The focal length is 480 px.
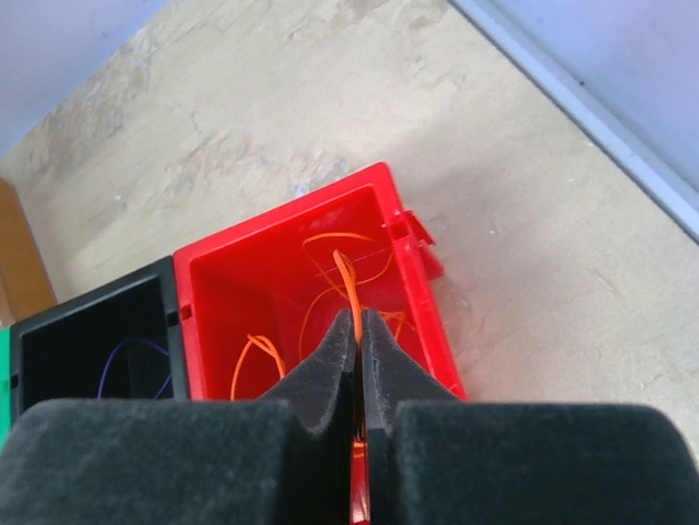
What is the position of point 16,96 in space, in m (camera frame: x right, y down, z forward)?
(-0.305, -0.152, 0.443)

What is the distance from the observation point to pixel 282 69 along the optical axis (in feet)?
1.179

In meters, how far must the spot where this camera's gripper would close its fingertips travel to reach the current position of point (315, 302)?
0.141

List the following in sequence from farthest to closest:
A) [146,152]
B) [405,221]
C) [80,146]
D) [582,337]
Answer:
[80,146] → [146,152] → [582,337] → [405,221]

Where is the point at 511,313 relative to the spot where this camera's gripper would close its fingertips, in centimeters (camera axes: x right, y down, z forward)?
(8.4, 1.0, 10.3)

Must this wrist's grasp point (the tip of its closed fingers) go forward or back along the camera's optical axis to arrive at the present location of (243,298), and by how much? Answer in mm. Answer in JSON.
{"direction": "forward", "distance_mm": 117}

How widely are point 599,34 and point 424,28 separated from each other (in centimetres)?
11.0

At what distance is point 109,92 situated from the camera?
0.431m

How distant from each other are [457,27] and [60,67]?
360 mm

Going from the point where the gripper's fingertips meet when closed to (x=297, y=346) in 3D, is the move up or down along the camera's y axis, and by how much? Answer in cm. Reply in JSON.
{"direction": "down", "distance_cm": 3.3}

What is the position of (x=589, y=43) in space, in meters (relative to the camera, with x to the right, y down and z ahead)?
(0.139, -0.127, 0.271)

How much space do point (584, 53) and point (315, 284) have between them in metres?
0.210

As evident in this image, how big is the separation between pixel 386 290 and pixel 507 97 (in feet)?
0.451

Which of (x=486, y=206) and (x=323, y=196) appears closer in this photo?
(x=323, y=196)

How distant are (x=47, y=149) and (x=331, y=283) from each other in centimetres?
33.5

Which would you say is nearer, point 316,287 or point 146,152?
point 316,287

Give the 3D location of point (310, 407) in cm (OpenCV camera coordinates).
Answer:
(-0.6, 2.3, 7.5)

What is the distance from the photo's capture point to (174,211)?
0.364 metres

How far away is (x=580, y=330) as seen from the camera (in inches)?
9.33

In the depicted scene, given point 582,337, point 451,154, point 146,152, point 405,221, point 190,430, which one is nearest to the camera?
point 190,430

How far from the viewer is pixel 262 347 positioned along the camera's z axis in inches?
10.30

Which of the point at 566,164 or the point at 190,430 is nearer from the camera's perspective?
the point at 190,430

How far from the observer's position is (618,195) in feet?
0.809

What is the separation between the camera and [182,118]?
1.267ft

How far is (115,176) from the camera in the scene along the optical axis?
399mm

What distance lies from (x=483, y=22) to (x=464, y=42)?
0.059ft

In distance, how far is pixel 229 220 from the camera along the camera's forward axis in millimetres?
341
